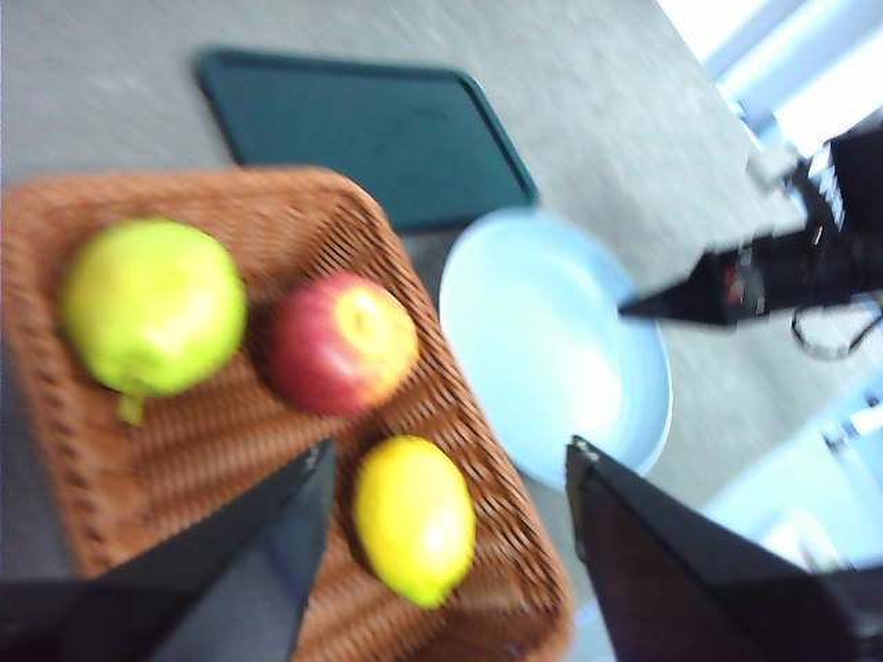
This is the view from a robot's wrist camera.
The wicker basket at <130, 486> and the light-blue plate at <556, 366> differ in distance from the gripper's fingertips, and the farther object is the light-blue plate.
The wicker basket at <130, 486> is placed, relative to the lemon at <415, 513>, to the left in this shot.
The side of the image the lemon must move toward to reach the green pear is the left.
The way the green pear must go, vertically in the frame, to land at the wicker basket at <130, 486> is down.
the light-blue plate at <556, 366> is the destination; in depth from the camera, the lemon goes farther
